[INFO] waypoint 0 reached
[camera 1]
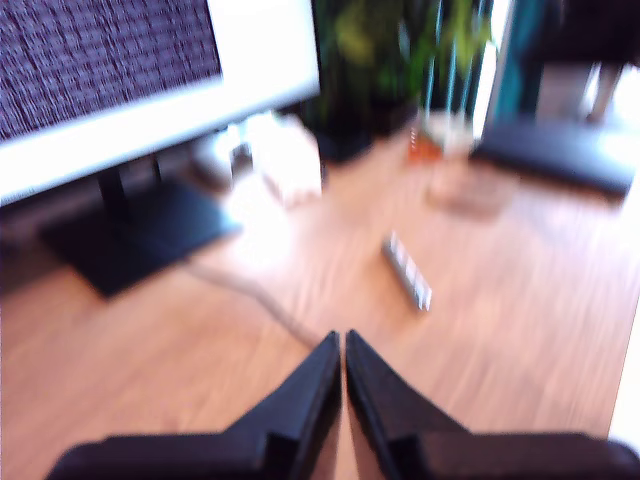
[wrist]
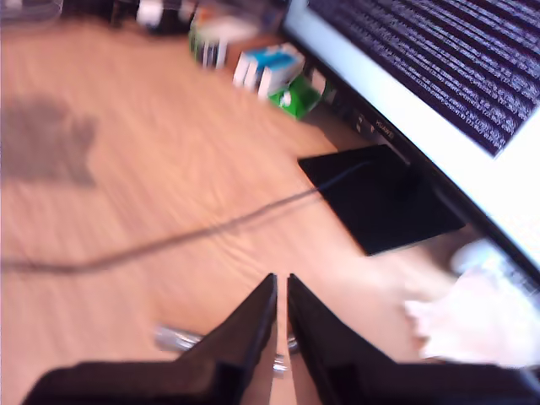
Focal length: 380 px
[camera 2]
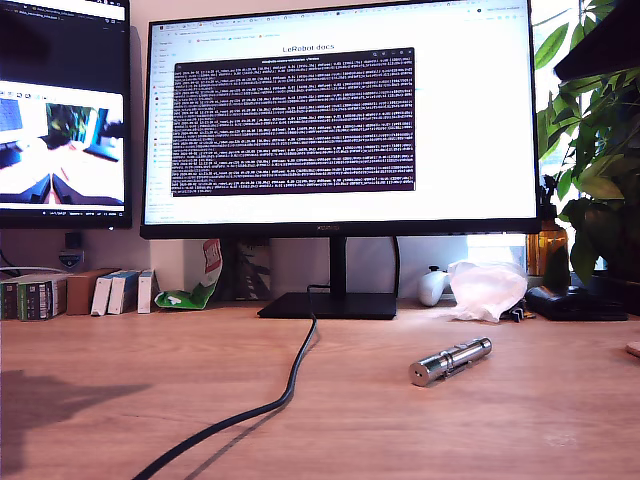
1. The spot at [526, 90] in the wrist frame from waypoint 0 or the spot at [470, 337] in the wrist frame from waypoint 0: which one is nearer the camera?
The spot at [526, 90] in the wrist frame from waypoint 0.
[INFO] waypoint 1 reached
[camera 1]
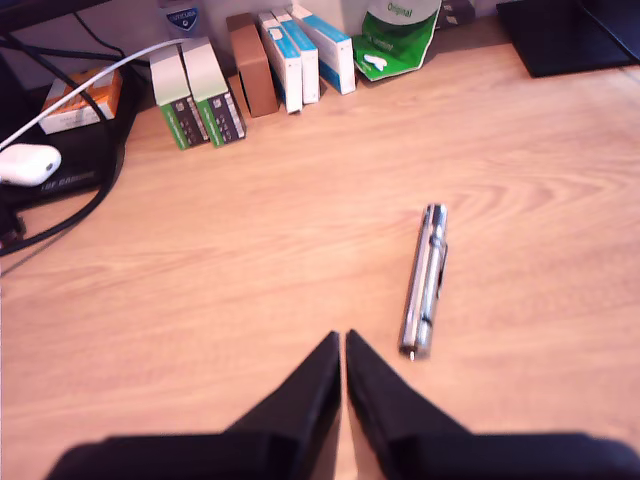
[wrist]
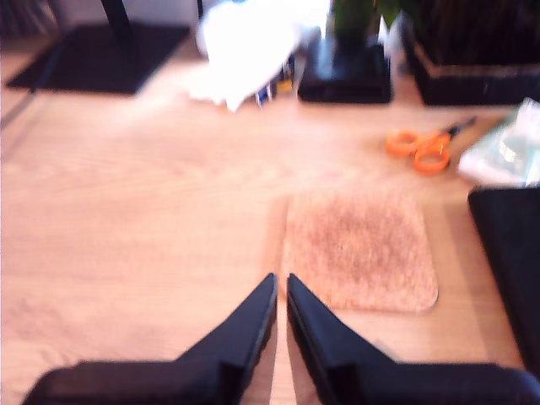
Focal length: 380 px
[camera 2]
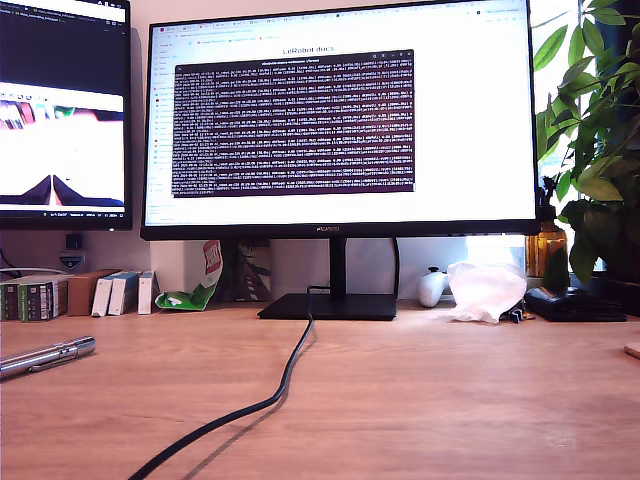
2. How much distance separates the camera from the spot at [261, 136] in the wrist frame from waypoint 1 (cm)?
37.0 centimetres.
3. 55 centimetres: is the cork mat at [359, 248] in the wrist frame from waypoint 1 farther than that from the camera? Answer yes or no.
No.
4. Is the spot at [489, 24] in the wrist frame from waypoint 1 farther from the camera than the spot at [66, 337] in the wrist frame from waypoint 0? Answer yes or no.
Yes.
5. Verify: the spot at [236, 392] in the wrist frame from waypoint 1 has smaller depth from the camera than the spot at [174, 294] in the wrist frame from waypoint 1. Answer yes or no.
Yes.
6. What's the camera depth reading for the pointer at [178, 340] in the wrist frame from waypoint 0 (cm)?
33.3 centimetres.
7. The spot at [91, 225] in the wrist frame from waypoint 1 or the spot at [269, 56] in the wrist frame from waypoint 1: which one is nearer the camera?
The spot at [91, 225] in the wrist frame from waypoint 1.
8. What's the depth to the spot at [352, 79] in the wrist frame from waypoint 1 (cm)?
38.7 centimetres.
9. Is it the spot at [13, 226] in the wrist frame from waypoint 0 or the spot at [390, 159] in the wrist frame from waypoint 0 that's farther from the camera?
The spot at [390, 159] in the wrist frame from waypoint 0.
